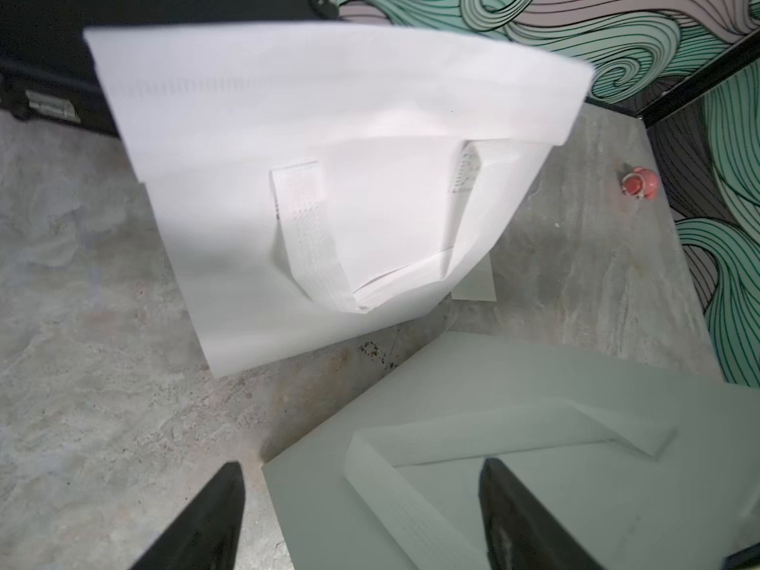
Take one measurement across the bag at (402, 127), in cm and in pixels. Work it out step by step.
Actual span ~ 22.3 cm
Edge pixels: (151, 204), (592, 69)
Apparent span = sqrt((592 - 151)**2 + (204 - 69)**2) = 461 px
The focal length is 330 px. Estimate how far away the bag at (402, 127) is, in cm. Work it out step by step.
Distance from the camera = focal length * actual span / apparent span = 330 * 22.3 / 461 = 16.0 cm
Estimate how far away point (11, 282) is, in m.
0.267
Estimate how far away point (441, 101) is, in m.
0.160
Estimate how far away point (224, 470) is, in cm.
8.7
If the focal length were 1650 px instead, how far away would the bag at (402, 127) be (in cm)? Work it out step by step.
Distance from the camera = focal length * actual span / apparent span = 1650 * 22.3 / 461 = 79.8 cm
